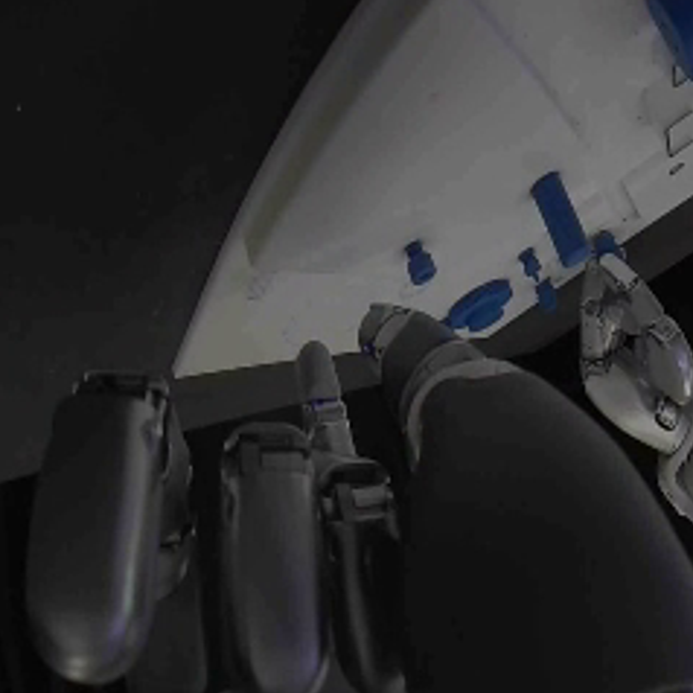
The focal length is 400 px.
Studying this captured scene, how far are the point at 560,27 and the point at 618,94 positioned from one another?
0.06 metres

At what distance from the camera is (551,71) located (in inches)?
5.15

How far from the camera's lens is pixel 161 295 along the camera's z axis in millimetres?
176

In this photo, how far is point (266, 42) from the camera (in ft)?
0.34

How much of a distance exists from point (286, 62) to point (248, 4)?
21 mm

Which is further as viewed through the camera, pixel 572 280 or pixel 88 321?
pixel 572 280

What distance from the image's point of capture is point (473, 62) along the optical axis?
4.12 inches

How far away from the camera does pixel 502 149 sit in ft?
0.47

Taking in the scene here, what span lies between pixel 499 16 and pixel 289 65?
0.222 ft

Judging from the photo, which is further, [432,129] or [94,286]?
[94,286]

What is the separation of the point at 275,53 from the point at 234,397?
243 millimetres

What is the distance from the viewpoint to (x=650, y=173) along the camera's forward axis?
0.21 metres

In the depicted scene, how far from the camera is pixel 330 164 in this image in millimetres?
122

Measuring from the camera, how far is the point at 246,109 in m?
0.12

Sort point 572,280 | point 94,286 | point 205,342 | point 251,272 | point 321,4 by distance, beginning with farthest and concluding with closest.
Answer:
1. point 572,280
2. point 205,342
3. point 251,272
4. point 94,286
5. point 321,4

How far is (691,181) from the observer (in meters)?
0.24

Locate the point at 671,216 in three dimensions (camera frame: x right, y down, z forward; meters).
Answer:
(0.356, -0.132, 0.335)

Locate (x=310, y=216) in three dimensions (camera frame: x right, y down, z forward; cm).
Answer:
(-1.4, -3.7, 14.0)

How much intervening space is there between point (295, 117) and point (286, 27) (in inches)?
1.00

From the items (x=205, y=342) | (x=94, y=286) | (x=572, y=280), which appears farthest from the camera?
(x=572, y=280)

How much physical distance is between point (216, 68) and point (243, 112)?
0.056ft

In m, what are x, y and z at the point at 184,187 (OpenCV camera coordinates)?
(-0.059, -0.046, 0.134)
